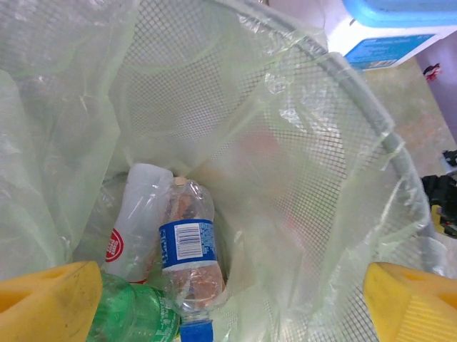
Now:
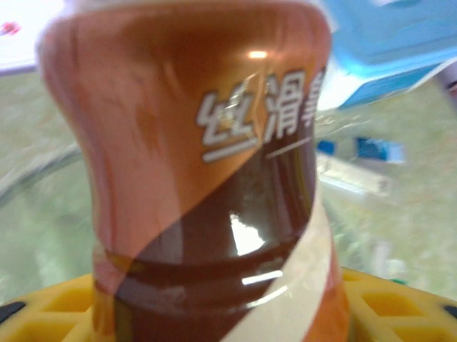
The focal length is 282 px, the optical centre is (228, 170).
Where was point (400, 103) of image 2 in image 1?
[384, 77]
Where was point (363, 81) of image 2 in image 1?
[364, 36]
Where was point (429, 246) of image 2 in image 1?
hidden
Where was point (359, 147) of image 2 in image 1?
hidden
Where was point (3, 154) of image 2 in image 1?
out of view
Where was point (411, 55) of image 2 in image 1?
[417, 11]
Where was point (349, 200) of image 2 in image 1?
hidden
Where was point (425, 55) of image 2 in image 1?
[429, 15]
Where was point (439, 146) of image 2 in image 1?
[415, 123]
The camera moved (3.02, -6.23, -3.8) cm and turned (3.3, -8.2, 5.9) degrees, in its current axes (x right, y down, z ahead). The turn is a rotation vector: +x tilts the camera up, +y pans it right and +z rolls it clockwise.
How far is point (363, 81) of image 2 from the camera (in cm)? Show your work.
Match in image 1: (364, 36)
Lens distortion: small
With the camera's turn undone = (364, 36) rotated by (-3.3, 8.2, -5.9) degrees = (398, 30)
Shift in y = 30 - 81 = -51 px
Pixels from centre = 30 - 170 = -140 px
Depth = (focal length · move down - pixels from centre · move ahead) / shift = (282 · (-6.23) - (-140) · (-3.8)) / (-51) = (-1756.86 - 532) / (-51) = -2288.86 / (-51) = 44.9 cm
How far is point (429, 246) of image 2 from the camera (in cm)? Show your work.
Match in image 1: hidden, so can't triangulate
Estimated depth ≈ 49.3 cm
